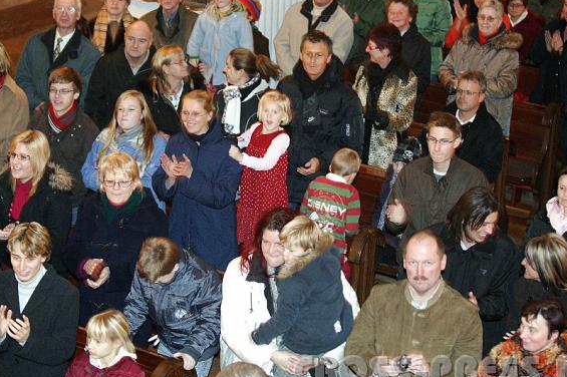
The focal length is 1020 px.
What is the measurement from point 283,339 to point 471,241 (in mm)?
1170

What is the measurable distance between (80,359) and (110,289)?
0.87 metres

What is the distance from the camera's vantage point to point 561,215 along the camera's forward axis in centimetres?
607

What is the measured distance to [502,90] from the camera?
7.99m

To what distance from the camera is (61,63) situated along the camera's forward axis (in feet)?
26.3

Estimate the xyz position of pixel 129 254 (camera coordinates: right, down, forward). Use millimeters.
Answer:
(-874, 374, 5829)

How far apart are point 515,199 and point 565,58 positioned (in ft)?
4.35

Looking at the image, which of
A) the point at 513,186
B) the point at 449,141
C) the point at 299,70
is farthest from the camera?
the point at 513,186

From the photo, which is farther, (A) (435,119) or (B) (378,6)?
(B) (378,6)

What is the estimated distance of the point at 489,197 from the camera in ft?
18.1

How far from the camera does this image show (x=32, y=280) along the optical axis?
17.6 ft

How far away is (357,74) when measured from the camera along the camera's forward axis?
7.50m

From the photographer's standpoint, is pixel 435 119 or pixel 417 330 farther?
pixel 435 119

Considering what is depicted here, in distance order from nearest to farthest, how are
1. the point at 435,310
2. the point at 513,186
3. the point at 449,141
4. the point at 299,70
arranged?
the point at 435,310
the point at 449,141
the point at 299,70
the point at 513,186

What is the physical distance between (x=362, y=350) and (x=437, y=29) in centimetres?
482

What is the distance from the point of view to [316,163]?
6906 millimetres

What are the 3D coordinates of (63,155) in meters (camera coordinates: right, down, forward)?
(-1.47, -0.22, 6.85)

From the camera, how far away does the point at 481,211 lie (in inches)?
216

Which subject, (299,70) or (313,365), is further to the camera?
(299,70)

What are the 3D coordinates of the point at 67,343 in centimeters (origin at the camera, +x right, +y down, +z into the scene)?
(-112, 80, 531)

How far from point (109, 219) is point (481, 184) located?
7.15 feet

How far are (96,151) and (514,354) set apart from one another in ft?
10.1

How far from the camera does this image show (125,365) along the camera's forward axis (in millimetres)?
4986
